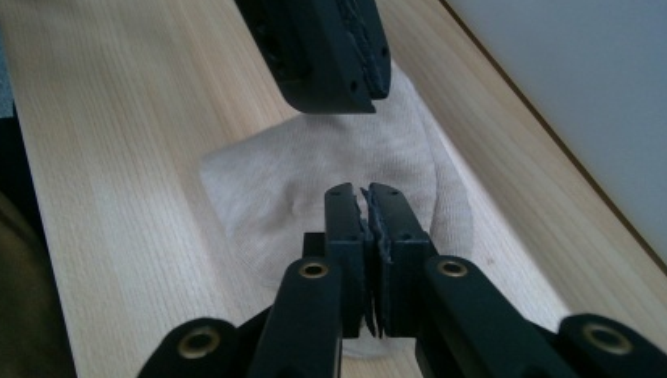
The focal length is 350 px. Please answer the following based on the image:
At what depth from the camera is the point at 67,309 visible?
13.3 centimetres

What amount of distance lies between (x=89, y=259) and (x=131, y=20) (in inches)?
4.99

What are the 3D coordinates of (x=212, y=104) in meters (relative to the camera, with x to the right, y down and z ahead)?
(-0.058, -0.041, 0.168)

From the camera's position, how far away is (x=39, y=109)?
0.164m

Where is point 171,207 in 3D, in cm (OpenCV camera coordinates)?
(-6.9, 0.8, 14.9)

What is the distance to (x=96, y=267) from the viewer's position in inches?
5.48

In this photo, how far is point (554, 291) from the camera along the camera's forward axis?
0.464ft

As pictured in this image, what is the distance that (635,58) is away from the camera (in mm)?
116

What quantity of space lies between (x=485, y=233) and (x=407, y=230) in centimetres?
9.7

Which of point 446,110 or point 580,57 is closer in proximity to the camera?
point 580,57

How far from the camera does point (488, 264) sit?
145 millimetres

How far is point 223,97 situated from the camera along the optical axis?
169 millimetres

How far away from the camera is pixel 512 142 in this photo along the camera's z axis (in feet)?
0.540

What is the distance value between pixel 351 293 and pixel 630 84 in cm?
12.6

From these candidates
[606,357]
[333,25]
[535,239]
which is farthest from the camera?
[535,239]

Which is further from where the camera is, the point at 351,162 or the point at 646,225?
the point at 646,225

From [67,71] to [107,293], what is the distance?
0.373ft

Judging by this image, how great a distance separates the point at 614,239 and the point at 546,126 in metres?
0.057

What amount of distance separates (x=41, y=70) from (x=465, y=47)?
21.5 cm

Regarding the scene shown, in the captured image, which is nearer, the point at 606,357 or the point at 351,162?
the point at 606,357

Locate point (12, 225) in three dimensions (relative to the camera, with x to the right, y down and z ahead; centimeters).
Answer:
(-16.7, 1.9, 18.0)

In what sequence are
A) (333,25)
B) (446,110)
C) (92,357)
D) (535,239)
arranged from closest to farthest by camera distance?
1. (333,25)
2. (92,357)
3. (535,239)
4. (446,110)

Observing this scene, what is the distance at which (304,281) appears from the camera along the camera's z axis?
0.057m
